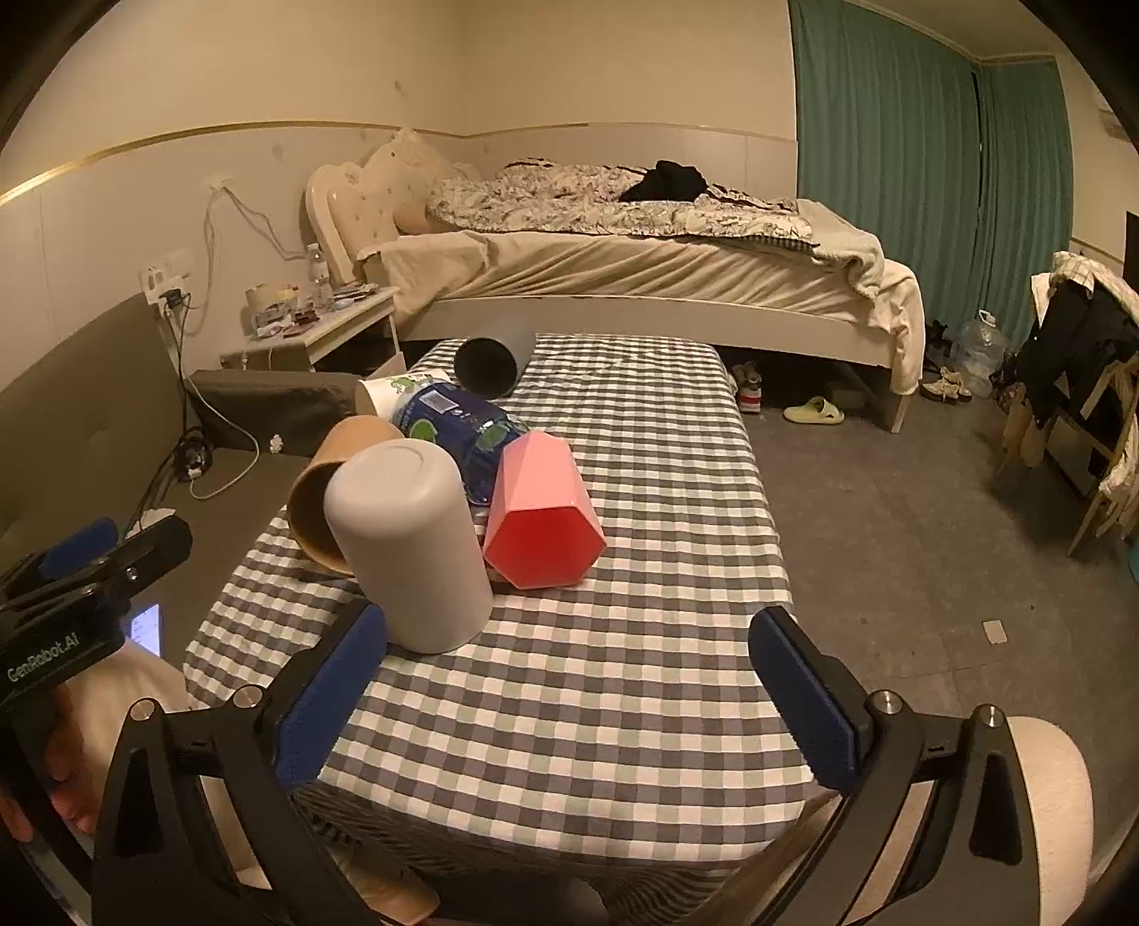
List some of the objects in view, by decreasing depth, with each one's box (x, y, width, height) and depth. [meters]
1. black clothing: [619, 160, 89, 42], 1.535 m
2. green slipper: [783, 396, 61, 29], 1.387 m
3. bed: [306, 130, 618, 303], 1.104 m
4. white nightstand: [221, 287, 185, 88], 1.007 m
5. large clear water bottle: [307, 243, 25, 68], 0.963 m
6. blue plastic package: [392, 383, 136, 123], 0.287 m
7. tan cylindrical container: [287, 415, 115, 160], 0.254 m
8. pink hexagonal cup: [483, 431, 124, 159], 0.234 m
9. light gray cylindrical container: [324, 439, 169, 214], 0.174 m

